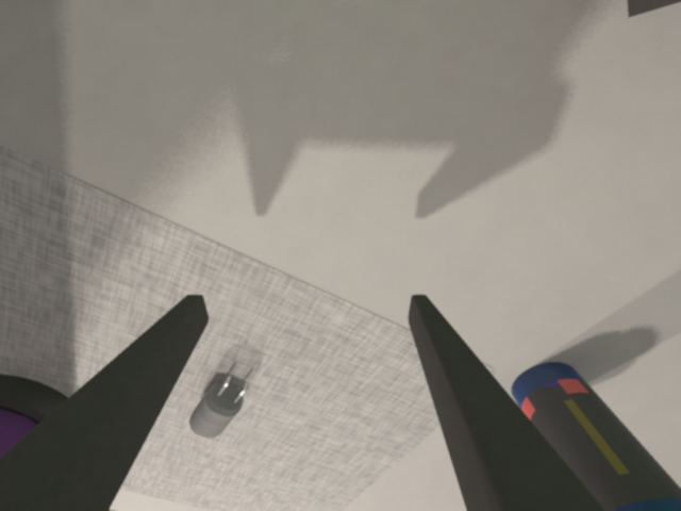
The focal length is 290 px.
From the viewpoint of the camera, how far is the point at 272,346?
0.665 ft

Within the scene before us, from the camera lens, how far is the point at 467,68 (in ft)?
0.419

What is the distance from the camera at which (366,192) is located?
15.3cm

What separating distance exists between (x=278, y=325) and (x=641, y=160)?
0.722 ft

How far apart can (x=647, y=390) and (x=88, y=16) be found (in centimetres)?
41.2

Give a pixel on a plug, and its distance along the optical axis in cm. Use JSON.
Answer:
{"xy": [217, 409], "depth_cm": 19.9}

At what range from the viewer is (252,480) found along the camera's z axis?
28.5 cm

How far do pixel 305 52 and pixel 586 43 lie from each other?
0.393 feet

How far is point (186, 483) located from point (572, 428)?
13.22 inches

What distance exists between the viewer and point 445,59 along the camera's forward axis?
0.126m

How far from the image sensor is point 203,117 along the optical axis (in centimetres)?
13.6

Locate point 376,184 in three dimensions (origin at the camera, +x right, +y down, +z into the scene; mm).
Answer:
(19, -37, 151)

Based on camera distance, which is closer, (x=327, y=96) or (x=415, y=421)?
(x=327, y=96)

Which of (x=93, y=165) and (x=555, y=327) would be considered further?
(x=555, y=327)

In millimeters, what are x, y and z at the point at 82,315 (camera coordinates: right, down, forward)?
(-169, 39, 190)

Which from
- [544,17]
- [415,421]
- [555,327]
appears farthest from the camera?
[415,421]

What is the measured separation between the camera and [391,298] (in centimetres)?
18.5

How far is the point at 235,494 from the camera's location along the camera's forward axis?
0.297 m

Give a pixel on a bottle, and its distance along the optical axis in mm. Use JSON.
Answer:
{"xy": [594, 441], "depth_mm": 164}
